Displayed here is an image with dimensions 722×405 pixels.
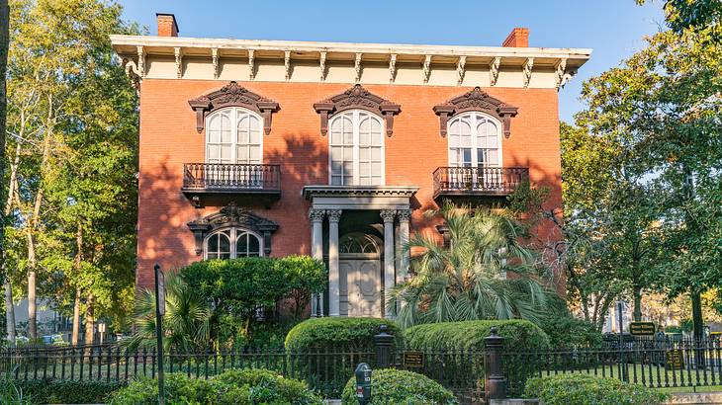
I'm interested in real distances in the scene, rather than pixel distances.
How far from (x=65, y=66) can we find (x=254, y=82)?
7512 millimetres

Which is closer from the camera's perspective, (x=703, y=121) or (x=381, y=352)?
(x=381, y=352)

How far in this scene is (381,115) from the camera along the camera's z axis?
23.7 metres

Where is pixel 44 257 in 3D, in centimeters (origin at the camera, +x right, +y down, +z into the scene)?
(-1193, 207, 2789)

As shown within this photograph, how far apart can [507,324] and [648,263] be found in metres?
10.6

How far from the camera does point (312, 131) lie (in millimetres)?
23422

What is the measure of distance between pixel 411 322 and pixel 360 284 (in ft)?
18.7

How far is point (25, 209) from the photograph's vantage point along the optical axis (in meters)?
26.7

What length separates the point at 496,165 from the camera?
23844mm

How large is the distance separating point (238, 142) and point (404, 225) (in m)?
5.78

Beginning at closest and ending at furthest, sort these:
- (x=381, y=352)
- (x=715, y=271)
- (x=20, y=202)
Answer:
1. (x=381, y=352)
2. (x=715, y=271)
3. (x=20, y=202)

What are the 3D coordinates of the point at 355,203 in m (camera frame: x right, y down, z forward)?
(-0.16, 0.04, 21.67)

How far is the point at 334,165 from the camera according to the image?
2341cm

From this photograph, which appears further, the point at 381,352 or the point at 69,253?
the point at 69,253

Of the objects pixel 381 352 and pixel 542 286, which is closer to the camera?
pixel 381 352

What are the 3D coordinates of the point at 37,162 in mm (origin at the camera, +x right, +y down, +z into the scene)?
(-12270, -1517, 28062)

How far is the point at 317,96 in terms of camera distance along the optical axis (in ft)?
77.3

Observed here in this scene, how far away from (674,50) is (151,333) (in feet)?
58.4

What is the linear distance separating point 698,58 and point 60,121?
72.4ft

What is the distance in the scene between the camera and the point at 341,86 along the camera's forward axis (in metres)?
23.7

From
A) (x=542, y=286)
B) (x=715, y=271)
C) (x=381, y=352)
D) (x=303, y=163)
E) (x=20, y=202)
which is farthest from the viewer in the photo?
(x=20, y=202)

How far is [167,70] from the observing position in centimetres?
2303

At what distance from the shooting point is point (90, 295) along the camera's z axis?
95.8 feet
